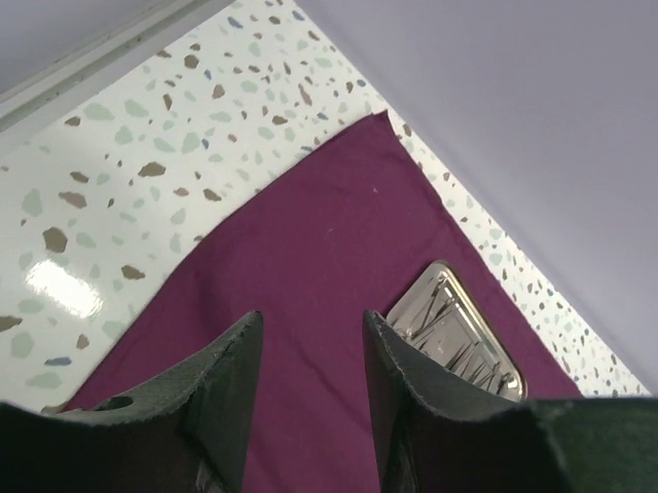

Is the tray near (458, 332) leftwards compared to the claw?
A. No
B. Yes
A

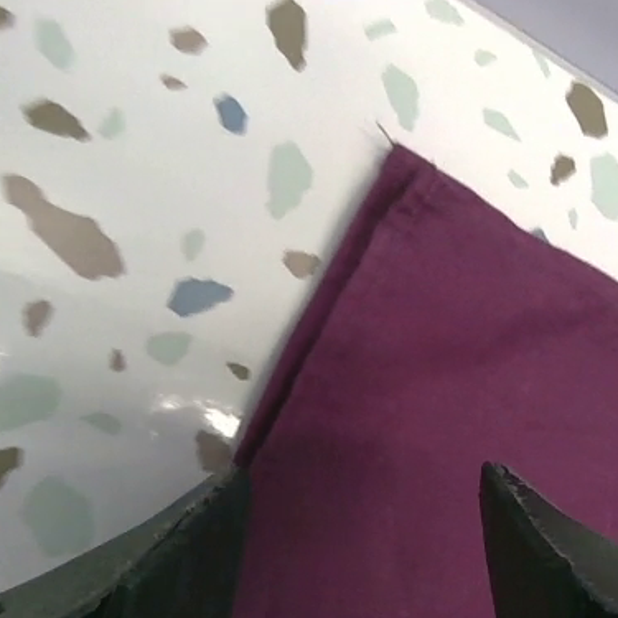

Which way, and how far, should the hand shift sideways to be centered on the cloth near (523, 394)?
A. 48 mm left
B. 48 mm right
B

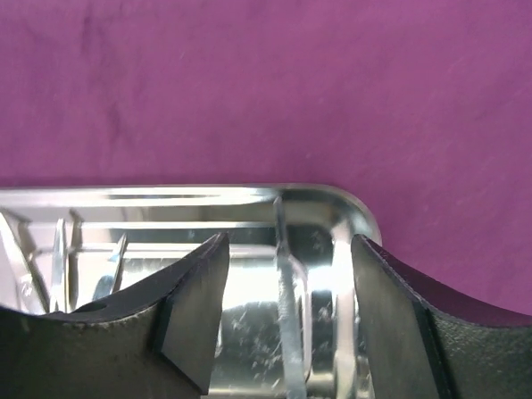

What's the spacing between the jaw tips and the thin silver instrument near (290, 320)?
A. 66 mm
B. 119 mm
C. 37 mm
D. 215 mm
A

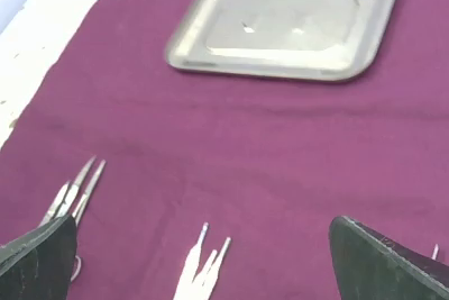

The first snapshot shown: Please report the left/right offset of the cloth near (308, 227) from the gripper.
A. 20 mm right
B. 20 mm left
B

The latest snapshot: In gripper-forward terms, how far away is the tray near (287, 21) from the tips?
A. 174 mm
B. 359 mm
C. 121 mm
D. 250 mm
B

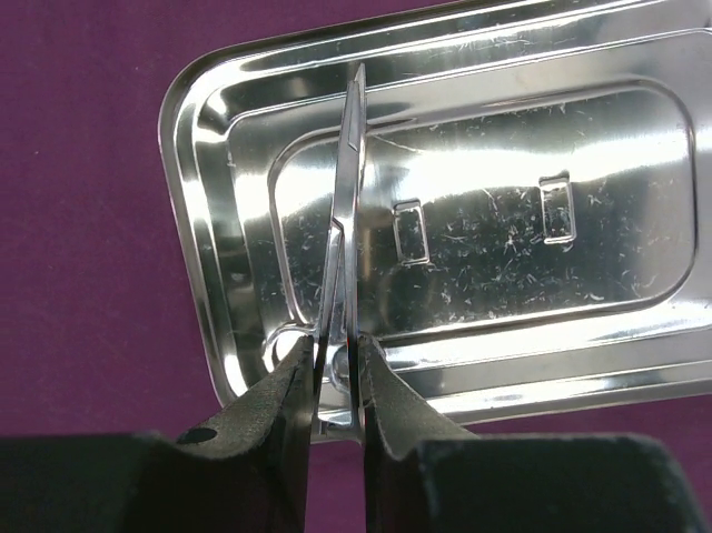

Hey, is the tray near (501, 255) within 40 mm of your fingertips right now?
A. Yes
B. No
B

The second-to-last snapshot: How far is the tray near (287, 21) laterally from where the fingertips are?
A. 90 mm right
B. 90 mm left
A

